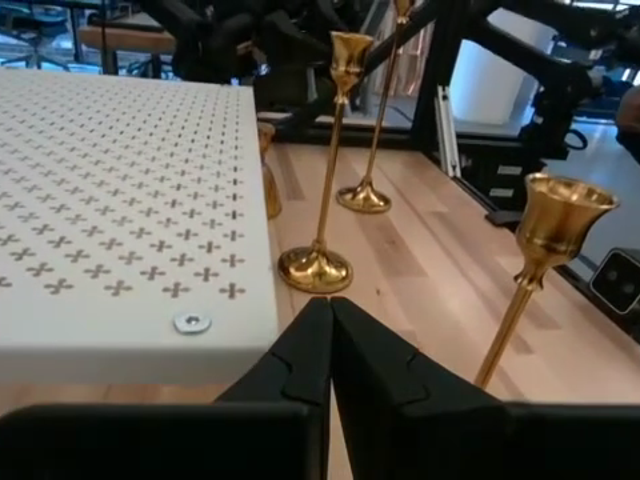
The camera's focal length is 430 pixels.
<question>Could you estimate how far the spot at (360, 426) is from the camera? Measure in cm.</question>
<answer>I'd estimate 7.6 centimeters.</answer>
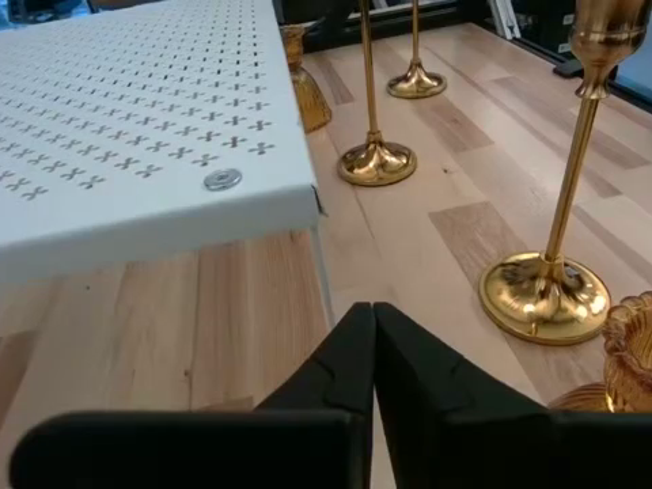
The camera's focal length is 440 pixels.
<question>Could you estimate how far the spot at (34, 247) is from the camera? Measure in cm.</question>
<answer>I'd estimate 11.0 centimeters.</answer>
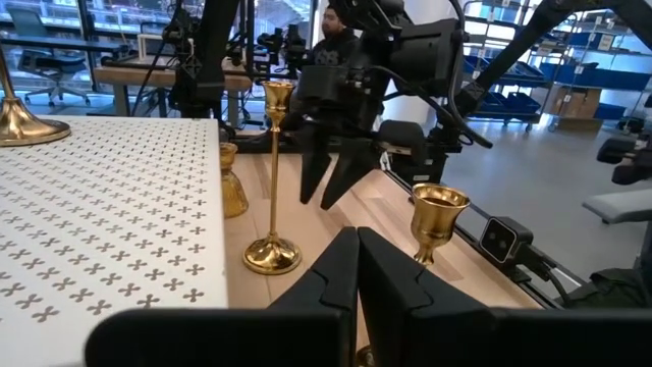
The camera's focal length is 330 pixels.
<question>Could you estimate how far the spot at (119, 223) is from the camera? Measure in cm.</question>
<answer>I'd estimate 18.1 centimeters.</answer>
